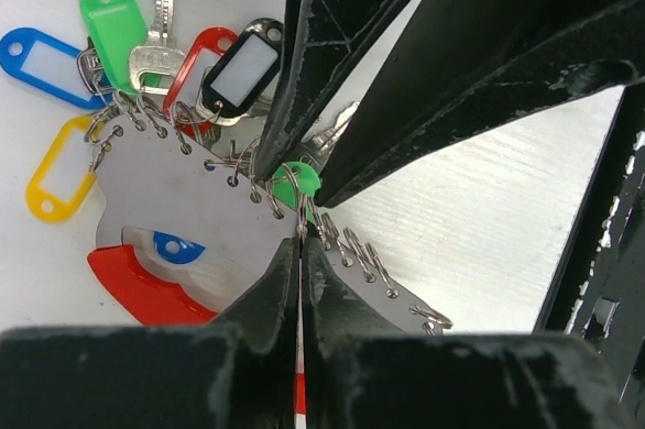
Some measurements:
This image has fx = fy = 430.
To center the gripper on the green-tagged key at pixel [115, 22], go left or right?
left
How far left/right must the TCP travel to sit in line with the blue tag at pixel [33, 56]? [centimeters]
11.1 left
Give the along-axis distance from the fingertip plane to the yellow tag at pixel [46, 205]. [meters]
0.032
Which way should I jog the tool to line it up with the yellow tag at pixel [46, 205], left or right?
left
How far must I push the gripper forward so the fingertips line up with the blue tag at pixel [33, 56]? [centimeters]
7.7
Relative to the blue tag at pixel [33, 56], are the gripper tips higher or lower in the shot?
lower
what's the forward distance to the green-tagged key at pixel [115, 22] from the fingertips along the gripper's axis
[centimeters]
8.7
